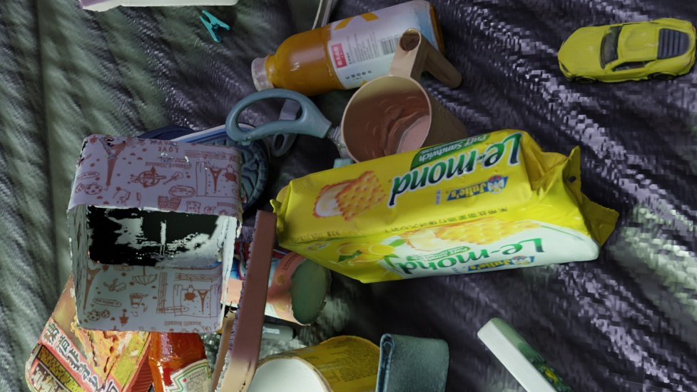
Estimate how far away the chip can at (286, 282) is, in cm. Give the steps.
Opposite edges: (229, 271), (326, 295)
Actual size parallel to the image plane ≈ 10.5 cm
Apparent size = √((326 − 229)² + (295 − 271)²) = 100 px
Focal length ≈ 650 px
Distance = focal length × actual size / apparent size = 650 × 10.5 / 100 = 68.2 cm
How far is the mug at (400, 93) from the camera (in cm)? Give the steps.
Opposite edges: (408, 29), (408, 151)
Actual size parallel to the image plane ≈ 10.9 cm
Apparent size = 151 − 29 = 122 px
Distance = focal length × actual size / apparent size = 650 × 10.9 / 122 = 58.1 cm
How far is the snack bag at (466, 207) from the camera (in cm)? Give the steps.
Opposite edges: (280, 245), (614, 209)
Actual size parallel to the image plane ≈ 26.9 cm
Apparent size = √((614 − 280)² + (245 − 209)²) = 336 px
Distance = focal length × actual size / apparent size = 650 × 26.9 / 336 = 52.0 cm
